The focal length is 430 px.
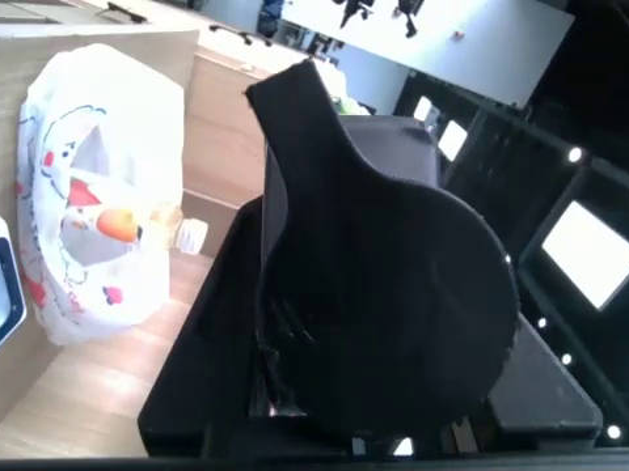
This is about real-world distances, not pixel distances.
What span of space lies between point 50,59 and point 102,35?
0.302 ft

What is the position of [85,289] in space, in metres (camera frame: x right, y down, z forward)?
(-0.258, 0.061, 0.472)

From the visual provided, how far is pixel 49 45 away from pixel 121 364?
1.629 ft

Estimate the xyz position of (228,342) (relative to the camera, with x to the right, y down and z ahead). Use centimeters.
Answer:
(-1.6, 2.0, 8.0)

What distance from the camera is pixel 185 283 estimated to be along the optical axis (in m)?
0.919

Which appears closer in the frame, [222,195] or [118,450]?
[118,450]

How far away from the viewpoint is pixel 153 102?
473mm

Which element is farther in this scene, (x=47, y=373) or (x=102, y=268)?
(x=47, y=373)

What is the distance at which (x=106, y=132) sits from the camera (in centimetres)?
45.9

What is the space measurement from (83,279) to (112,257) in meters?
0.040

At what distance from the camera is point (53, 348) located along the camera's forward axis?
62.0 cm

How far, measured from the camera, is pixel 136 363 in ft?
2.284

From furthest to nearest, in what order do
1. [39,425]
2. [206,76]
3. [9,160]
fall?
1. [206,76]
2. [39,425]
3. [9,160]

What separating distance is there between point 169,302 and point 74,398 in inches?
10.59

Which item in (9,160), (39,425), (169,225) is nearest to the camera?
(9,160)

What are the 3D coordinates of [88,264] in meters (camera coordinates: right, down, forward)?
(-0.260, 0.034, 0.482)

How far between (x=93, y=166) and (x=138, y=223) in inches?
3.47

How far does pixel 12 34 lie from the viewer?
1.093ft

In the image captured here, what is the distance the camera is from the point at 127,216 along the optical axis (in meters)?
0.446

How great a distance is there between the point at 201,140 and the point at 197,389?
900 mm

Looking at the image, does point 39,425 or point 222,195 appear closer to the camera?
point 39,425

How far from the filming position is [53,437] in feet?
1.798

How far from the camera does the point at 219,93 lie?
876mm
